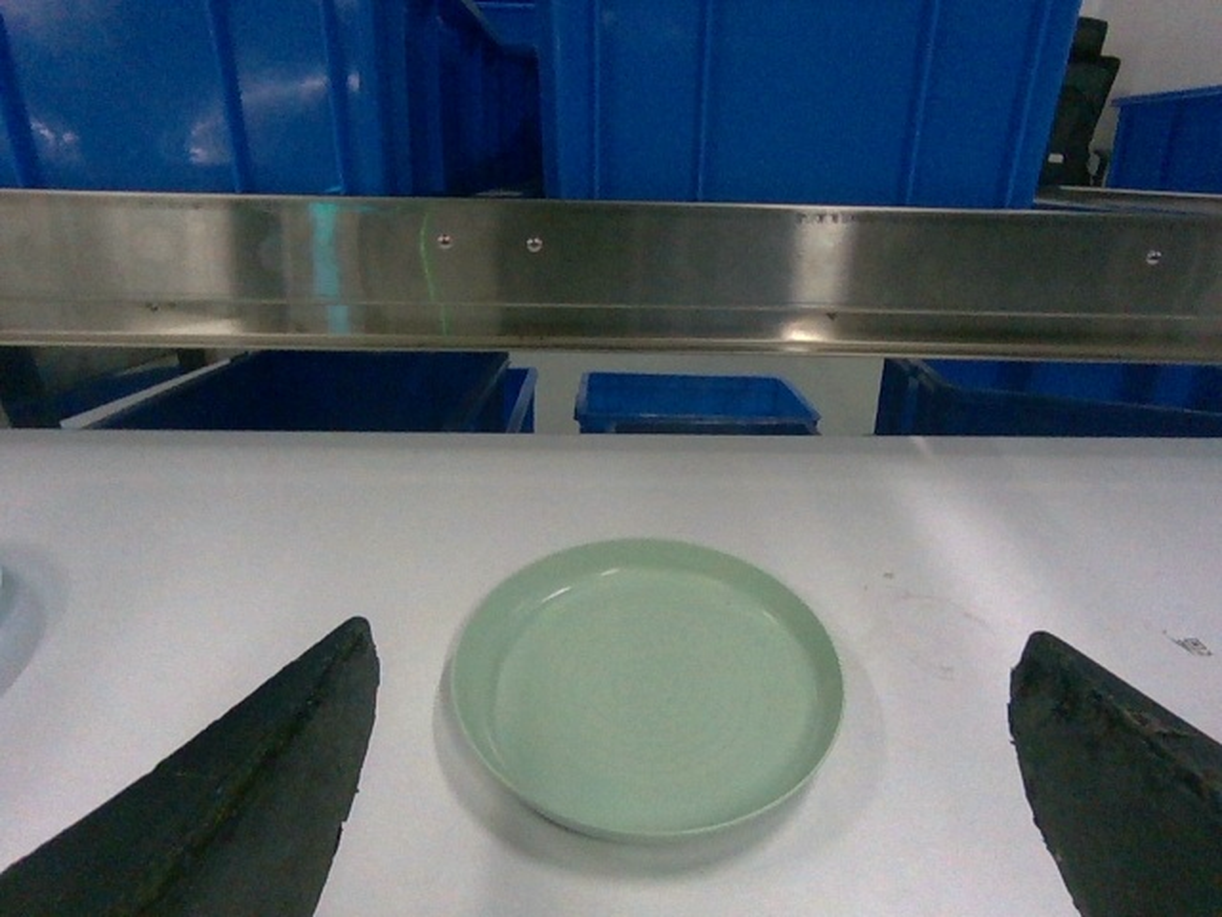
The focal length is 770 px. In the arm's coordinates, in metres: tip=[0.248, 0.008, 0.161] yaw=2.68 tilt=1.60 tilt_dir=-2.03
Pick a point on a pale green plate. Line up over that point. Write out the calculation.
Pale green plate: pixel (652, 677)
Spot straight below the gripper: below the image
Offset right in the image ≈ 0.006 m
Offset up in the image ≈ 0.205 m
Image right, in the arm's axes = (cos(yaw), sin(yaw)) = (cos(2.68), sin(2.68)) = (-0.895, 0.445)
Image up, in the arm's axes = (-sin(yaw), cos(yaw)) = (-0.445, -0.895)
Move = offset right * image right + offset up * image up = 0.006 * (-0.895, 0.445) + 0.205 * (-0.445, -0.895) = (-0.097, -0.181) m
New position = tip + move = (0.248, 0.008) + (-0.097, -0.181) = (0.151, -0.173) m
Distance to move = sqrt((-0.097)^2 + (-0.181)^2) = 0.205 m
Lined up already (within 0.02 m)? 0.205 >= 0.02, so no
